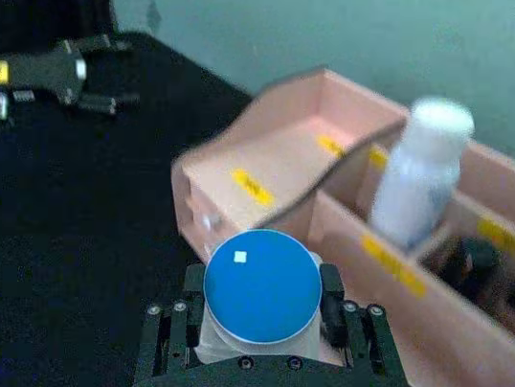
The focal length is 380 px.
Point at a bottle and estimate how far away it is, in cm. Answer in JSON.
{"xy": [420, 178], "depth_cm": 22.7}
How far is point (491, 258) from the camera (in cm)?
22.2
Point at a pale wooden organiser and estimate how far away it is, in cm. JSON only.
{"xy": [271, 147], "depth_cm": 37.6}
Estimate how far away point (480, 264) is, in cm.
21.8
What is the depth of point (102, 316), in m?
0.316
